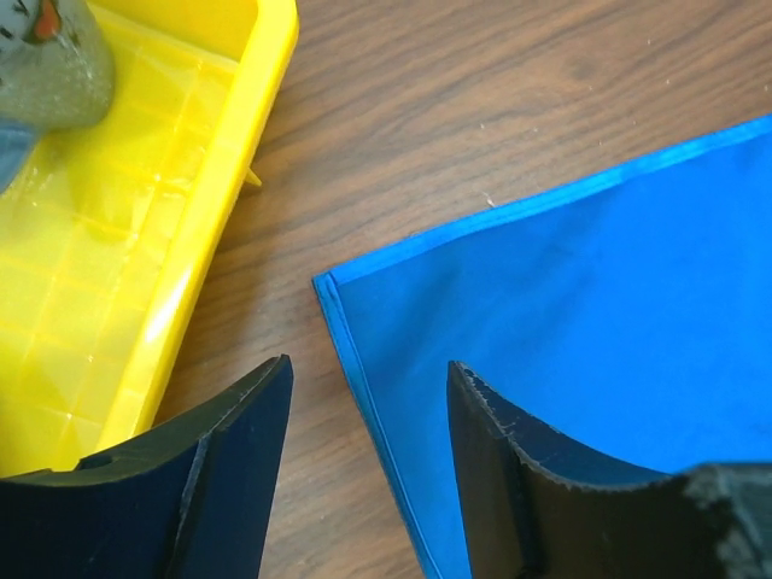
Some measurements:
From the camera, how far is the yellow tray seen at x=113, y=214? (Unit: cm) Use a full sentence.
From the look of it, the yellow tray seen at x=113, y=214 is 20.4 cm from the camera.
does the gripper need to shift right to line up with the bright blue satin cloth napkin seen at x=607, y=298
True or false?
True.
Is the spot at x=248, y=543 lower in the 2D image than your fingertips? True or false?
True.
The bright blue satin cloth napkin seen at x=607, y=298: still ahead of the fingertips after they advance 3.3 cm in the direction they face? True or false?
True.
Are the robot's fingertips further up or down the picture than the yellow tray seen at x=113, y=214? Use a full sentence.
The robot's fingertips are further down in the picture.
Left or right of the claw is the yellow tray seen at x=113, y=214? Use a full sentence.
Compared with the jaws, the yellow tray seen at x=113, y=214 is off to the left.
